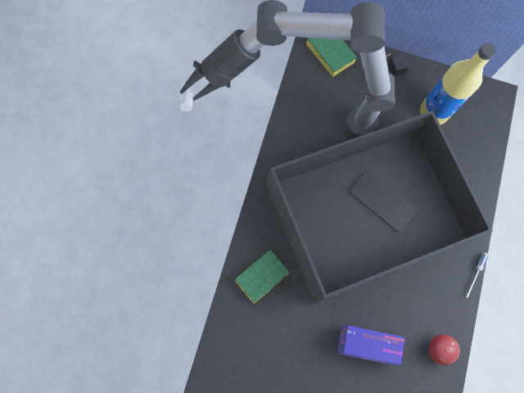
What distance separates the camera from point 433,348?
1.242 meters

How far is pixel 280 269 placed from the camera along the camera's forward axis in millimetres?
1281

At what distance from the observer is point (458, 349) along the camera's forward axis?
1.241 meters

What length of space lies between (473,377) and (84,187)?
153.9cm

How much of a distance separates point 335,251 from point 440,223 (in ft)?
0.863

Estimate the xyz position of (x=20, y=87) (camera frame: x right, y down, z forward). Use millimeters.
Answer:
(-918, -415, 2184)

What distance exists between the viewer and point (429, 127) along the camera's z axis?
4.401 feet

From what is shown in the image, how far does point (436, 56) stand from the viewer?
5.667 feet

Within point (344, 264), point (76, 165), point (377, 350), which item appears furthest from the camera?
point (76, 165)

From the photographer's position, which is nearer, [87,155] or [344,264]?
[344,264]

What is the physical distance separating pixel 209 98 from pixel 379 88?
3.786ft

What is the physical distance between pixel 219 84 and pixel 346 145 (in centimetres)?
31.3

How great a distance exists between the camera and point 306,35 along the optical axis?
3.501 feet

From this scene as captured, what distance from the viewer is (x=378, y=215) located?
1.350 m

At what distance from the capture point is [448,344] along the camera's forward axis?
123.2 centimetres

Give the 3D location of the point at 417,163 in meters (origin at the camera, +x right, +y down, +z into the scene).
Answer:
(0.380, -0.081, 1.401)
